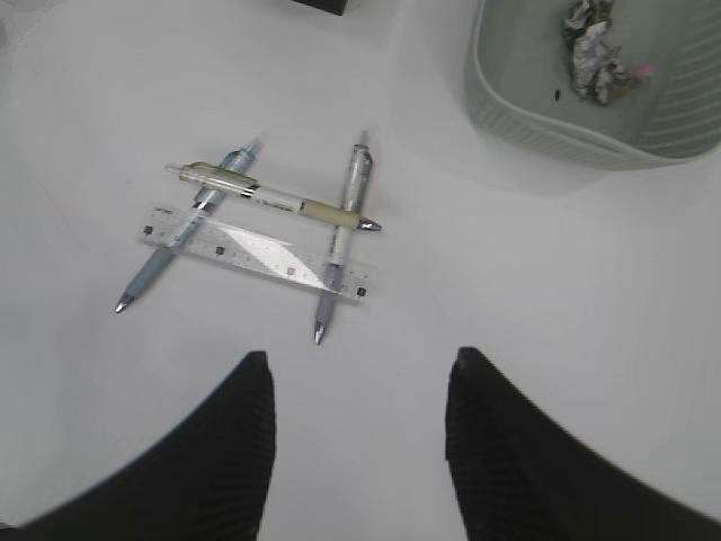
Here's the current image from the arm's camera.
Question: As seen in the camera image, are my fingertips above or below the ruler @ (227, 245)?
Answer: In the camera image, the fingertips are below the ruler @ (227, 245).

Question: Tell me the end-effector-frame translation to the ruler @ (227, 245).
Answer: The gripper should go 0.086 m to the left, 0.084 m down and 0.255 m forward.

